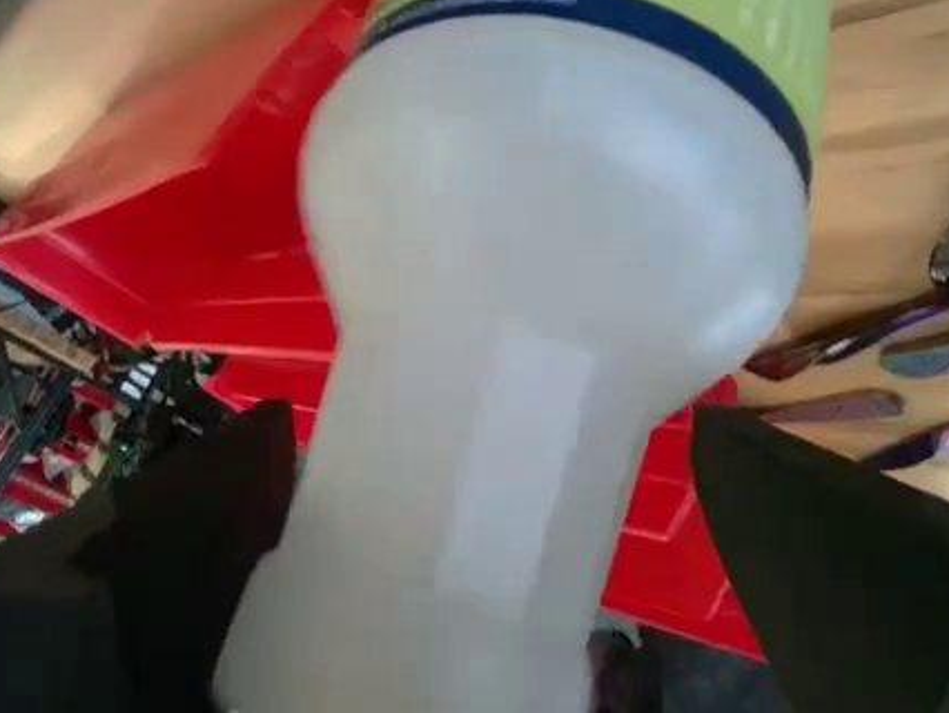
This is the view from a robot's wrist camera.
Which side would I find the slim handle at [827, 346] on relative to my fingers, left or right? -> right
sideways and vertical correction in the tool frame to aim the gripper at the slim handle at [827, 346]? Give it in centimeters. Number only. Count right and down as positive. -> 15.8, 6.8
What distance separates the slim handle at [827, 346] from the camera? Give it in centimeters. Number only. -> 30.7
